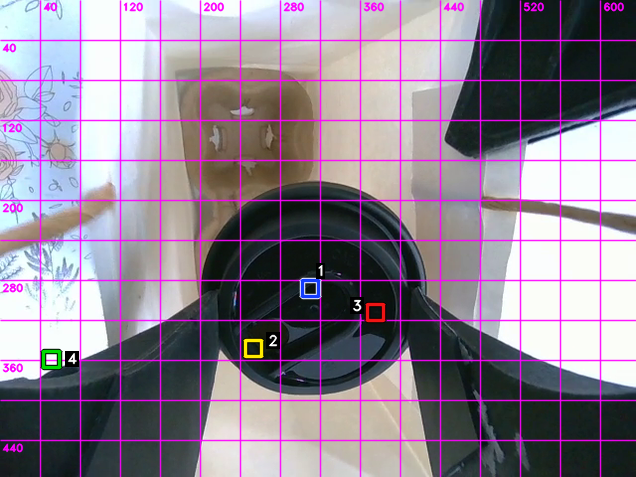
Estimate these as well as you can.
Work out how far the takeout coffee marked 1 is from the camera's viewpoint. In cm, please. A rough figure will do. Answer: 14
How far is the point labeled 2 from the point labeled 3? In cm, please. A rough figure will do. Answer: 5
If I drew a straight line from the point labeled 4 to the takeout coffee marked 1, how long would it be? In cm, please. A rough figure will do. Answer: 29
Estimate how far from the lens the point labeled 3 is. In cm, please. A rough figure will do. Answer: 15
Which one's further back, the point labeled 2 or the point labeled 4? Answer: point labeled 4
